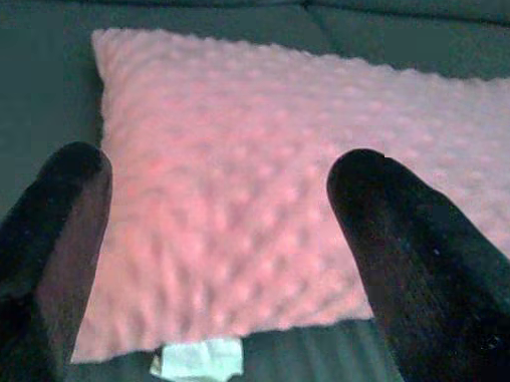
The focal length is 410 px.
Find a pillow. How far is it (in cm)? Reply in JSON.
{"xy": [271, 201], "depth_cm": 22.4}
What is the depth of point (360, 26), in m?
0.529
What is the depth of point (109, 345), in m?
0.210
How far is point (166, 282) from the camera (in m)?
0.211
